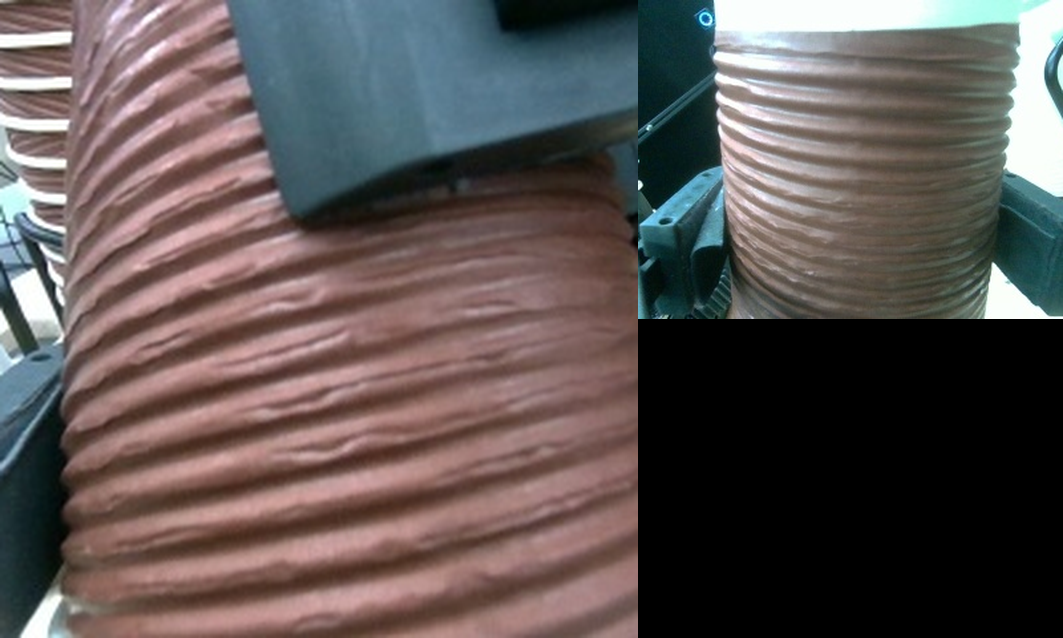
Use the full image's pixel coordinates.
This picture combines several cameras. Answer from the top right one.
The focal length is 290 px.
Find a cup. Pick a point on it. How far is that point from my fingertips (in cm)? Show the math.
Where the fingertips would meet: at (848, 176), depth ≈ 11.2 cm
Cup: at (864, 165), depth ≈ 5.2 cm
Forward = object depth - fingertip depth = 5.2 - 11.2 = -6.0 cm
Right of the fingertips ≈ -0.2 cm
Down from the fingertips ≈ -0.5 cm
Straight-line distance = √(forward² + right² + down²) = √((-6.0)² + (-0.2)² + (-0.5)²) = 6.0 cm
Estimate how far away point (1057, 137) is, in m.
0.21
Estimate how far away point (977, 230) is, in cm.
6.6
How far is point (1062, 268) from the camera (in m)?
0.06
